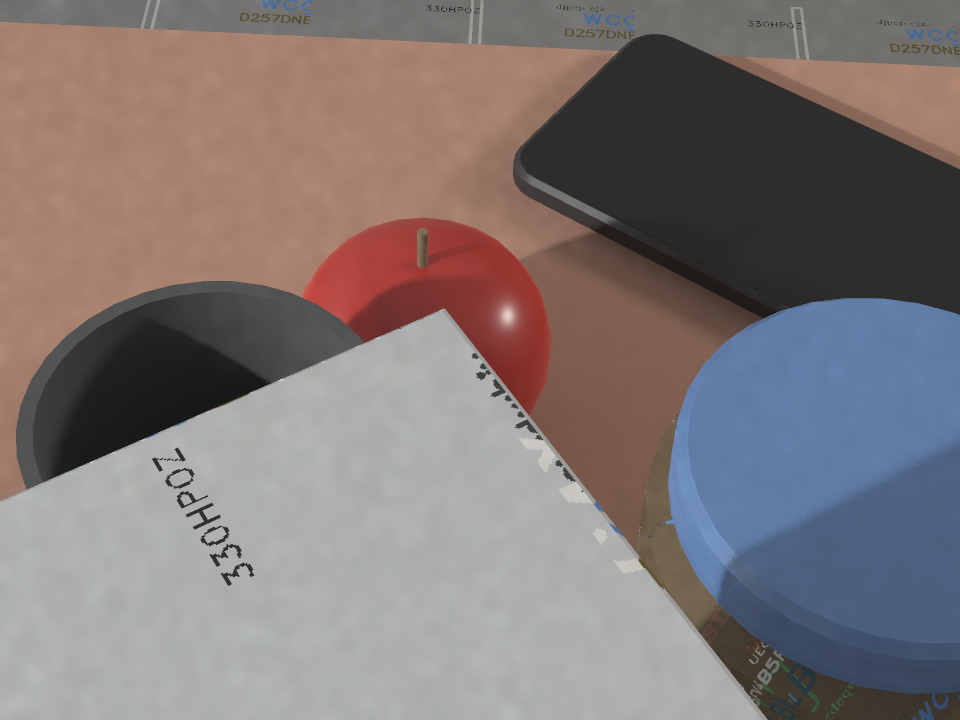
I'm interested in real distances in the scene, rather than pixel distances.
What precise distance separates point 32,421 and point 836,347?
149 mm

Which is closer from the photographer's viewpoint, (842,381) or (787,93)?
(842,381)

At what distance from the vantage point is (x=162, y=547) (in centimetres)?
17.6

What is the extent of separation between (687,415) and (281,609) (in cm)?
15.1

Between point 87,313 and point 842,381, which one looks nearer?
point 842,381

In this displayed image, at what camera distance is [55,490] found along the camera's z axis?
0.180m

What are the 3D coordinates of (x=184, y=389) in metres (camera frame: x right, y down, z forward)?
(-0.061, 0.006, 0.359)

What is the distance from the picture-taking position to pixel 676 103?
0.495m

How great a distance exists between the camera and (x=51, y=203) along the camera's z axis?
47.4cm

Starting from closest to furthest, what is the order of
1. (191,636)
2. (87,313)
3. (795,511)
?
(191,636) < (795,511) < (87,313)

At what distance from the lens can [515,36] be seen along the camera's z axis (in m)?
1.850

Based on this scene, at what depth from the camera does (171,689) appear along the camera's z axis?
6.52 inches

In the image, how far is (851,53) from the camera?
1.847 m

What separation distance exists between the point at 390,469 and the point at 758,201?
30.5 centimetres

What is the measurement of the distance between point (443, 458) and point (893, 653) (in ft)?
0.416

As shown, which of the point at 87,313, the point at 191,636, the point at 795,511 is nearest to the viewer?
the point at 191,636

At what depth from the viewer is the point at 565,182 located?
1.553 feet

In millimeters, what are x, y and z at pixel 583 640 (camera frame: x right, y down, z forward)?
(10, 28, 170)

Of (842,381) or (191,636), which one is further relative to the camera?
(842,381)

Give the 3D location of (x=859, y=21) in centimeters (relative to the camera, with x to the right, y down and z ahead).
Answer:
(41.3, -36.8, 188.2)

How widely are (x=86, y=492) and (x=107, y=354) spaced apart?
16.3cm

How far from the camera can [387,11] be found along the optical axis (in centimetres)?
187.0
